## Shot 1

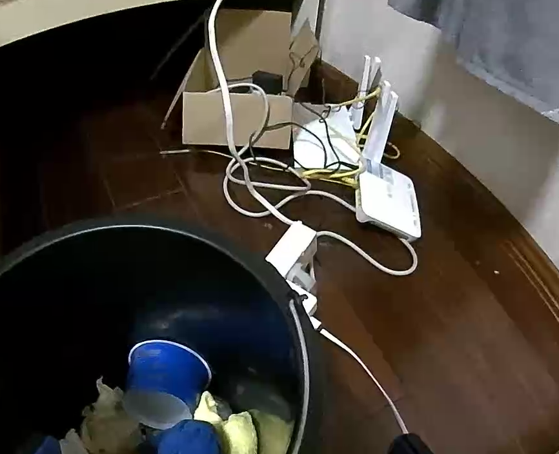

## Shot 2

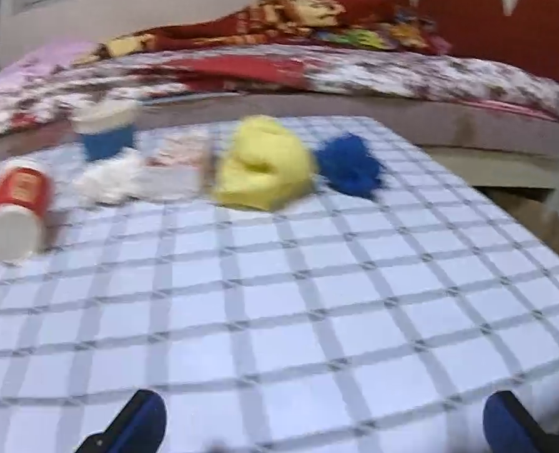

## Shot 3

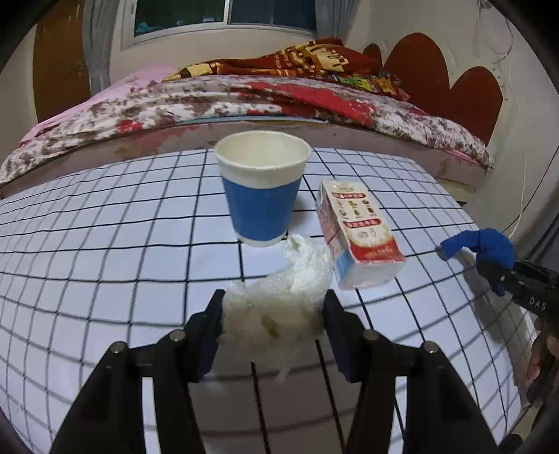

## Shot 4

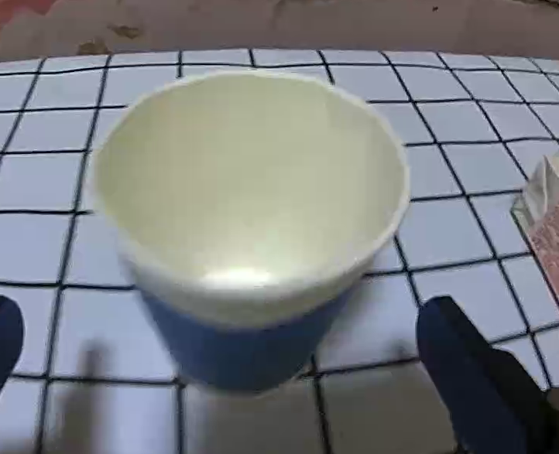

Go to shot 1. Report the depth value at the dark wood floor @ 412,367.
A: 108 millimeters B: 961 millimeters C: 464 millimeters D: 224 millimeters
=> C
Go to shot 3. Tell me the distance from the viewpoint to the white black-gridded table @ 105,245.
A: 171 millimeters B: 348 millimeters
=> A
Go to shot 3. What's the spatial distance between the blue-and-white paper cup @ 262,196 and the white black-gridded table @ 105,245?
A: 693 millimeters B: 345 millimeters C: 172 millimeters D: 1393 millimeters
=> C
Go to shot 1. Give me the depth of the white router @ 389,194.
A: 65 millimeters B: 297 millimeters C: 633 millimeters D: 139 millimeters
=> C
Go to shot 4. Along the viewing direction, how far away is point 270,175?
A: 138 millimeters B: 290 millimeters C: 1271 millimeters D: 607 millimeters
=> A
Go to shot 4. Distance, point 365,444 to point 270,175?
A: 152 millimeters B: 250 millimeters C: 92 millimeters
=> C
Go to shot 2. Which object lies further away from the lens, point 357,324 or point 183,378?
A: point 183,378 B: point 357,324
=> B
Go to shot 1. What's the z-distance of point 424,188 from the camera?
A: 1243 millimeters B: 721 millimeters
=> B
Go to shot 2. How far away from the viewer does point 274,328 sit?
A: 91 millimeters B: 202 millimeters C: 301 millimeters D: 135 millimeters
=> B
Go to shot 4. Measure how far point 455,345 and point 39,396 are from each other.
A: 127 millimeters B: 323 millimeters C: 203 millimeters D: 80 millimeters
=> A
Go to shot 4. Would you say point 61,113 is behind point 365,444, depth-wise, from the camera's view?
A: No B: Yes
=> B
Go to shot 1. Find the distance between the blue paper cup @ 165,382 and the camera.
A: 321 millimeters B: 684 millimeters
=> A
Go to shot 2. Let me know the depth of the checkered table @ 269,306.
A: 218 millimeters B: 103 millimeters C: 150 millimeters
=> A
